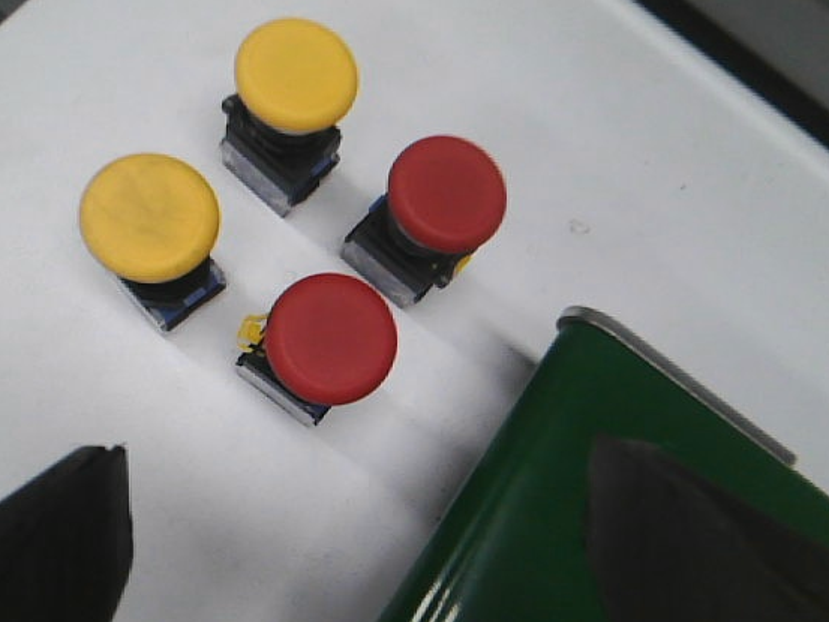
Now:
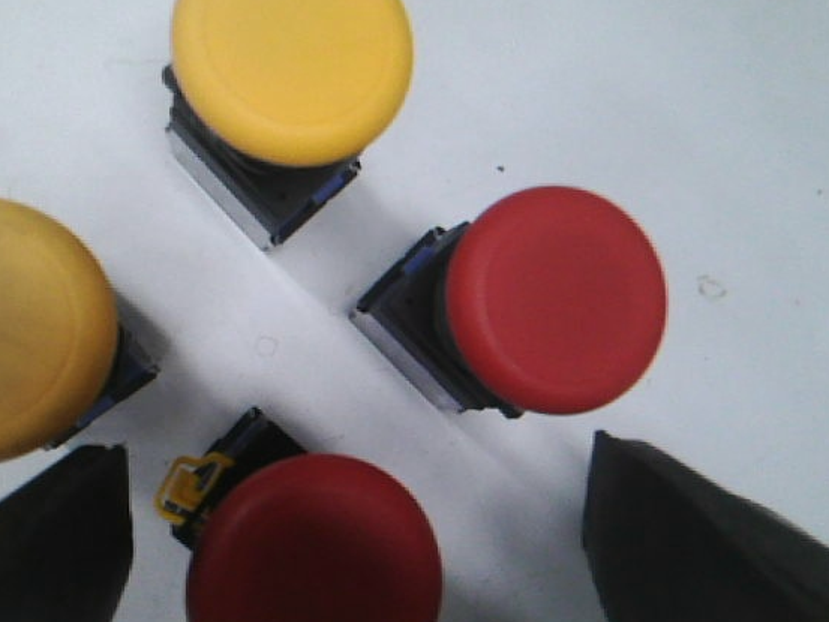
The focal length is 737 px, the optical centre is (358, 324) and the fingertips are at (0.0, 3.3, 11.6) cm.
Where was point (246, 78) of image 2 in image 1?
[273, 87]
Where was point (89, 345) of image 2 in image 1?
[209, 222]
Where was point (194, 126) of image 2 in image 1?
[240, 131]
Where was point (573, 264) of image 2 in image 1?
[452, 173]
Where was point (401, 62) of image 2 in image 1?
[351, 76]
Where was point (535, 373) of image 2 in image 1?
[438, 228]
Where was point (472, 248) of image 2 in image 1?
[398, 169]
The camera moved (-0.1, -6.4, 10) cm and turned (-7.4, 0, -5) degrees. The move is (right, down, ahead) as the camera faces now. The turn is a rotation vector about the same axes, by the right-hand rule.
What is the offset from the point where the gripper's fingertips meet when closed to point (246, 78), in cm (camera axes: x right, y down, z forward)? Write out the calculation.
Match in image 1: (273, 87)
Lens distortion: small
Corrected for the turn = (273, 87) rotated by (7.4, 0, 5) degrees = (295, -30)
Parallax in y = -30 - 78 = -108 px
Pixels from centre = -30 - 324 = -354 px
Depth = (focal length * move down - pixels from centre * move ahead) / parallax = (737 * (-6.4) - (-354) * 10) / (-108) = (-4716.8 - (-3540)) / (-108) = -1176.8 / (-108) = 10.9 cm
Right of the camera = (x - centre x) * depth / focal length = (246 - 358) * 10.9 / 737 = -1.7 cm
Down from the camera = (y - centre y) * depth / focal length = (78 - 324) * 10.9 / 737 = -3.6 cm
Offset = (right, down, depth) - fingertips = (-1.7, -3.6, 10.9) - (0.0, 3.3, 11.6) = (-1.7, -6.9, -0.7) cm
Would closing now pinch that exact spot? no
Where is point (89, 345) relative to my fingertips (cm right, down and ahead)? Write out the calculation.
Match in image 1: (209, 222)
Lens distortion: small
Corrected for the turn = (209, 222) rotated by (7.4, 0, 5) degrees = (219, 110)
Parallax in y = 110 - 345 = -235 px
Pixels from centre = 110 - 324 = -214 px
Depth = (focal length * move down - pixels from centre * move ahead) / parallax = (737 * (-6.4) - (-214) * 10) / (-235) = (-4716.8 - (-2140)) / (-235) = -2576.8 / (-235) = 11.0 cm
Right of the camera = (x - centre x) * depth / focal length = (89 - 358) * 11.0 / 737 = -4.0 cm
Down from the camera = (y - centre y) * depth / focal length = (345 - 324) * 11.0 / 737 = 0.3 cm
Offset = (right, down, depth) - fingertips = (-4.0, 0.3, 11.0) - (0.0, 3.3, 11.6) = (-4.0, -3.0, -0.6) cm
Would closing now pinch that exact spot? no
